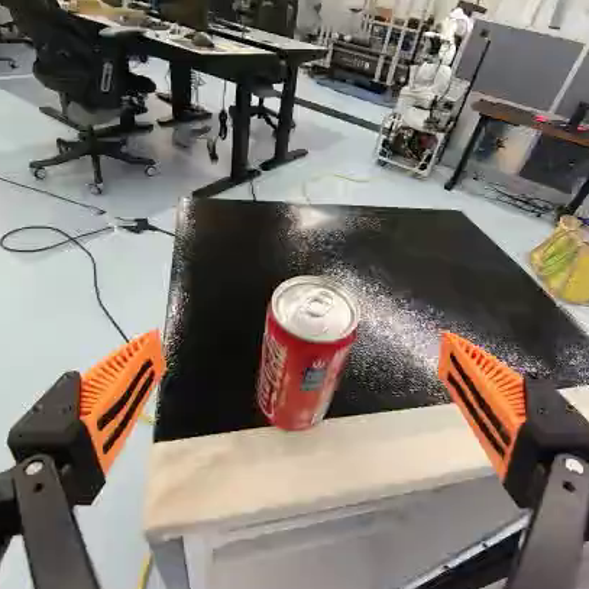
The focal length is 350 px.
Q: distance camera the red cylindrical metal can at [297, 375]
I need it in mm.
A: 214
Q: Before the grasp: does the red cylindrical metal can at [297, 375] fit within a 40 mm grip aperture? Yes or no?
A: No.
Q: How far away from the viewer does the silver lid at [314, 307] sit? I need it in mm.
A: 213
